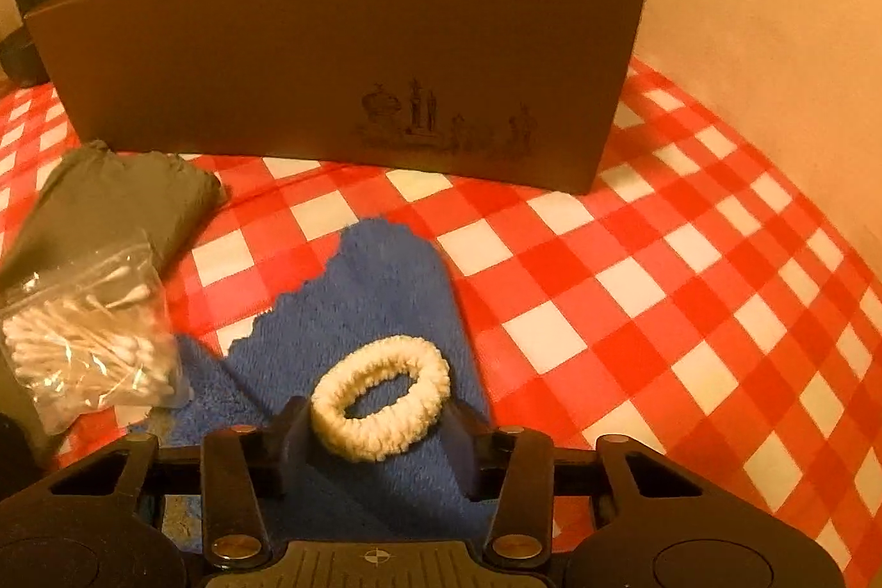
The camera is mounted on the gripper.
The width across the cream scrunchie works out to 5 centimeters.
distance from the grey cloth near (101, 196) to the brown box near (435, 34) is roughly 21 centimeters
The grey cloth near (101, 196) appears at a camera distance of 25 centimeters.
